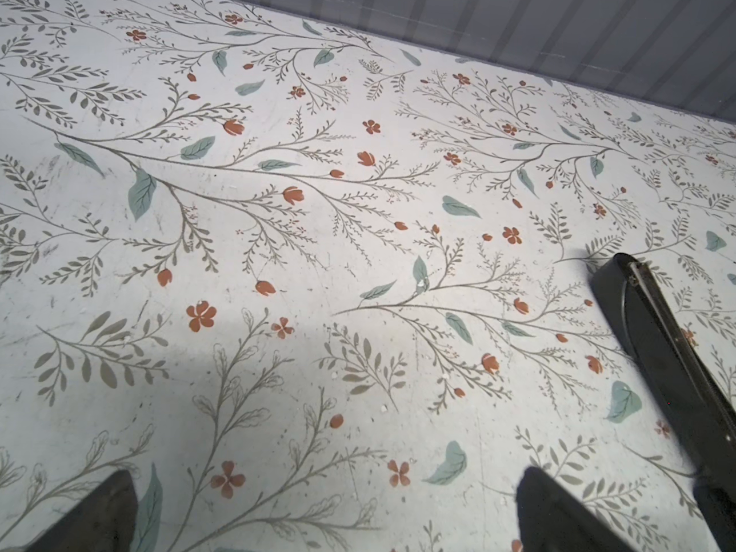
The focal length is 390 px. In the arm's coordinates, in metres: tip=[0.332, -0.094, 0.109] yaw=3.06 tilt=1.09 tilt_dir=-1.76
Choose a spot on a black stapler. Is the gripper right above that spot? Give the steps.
Black stapler: pixel (686, 403)
Where the gripper would land: (279, 525)
Gap right in the image ≈ 0.240 m
Gap up in the image ≈ 0.058 m
Image right, in the arm's axes = (cos(yaw), sin(yaw)) = (cos(3.06), sin(3.06)) = (-0.997, 0.082)
Image up, in the arm's axes = (-sin(yaw), cos(yaw)) = (-0.082, -0.997)
Move = gap right × image right + gap up × image up = 0.240 × (-0.997, 0.082) + 0.058 × (-0.082, -0.997) = (-0.244, -0.038) m
Goal = tip + move = (0.332, -0.094) + (-0.244, -0.038) = (0.088, -0.132) m
Length of the move = √((-0.244)² + (-0.038)²) = 0.247 m
Lined up (within 0.02 m)? 0.247 ≥ 0.02, so no
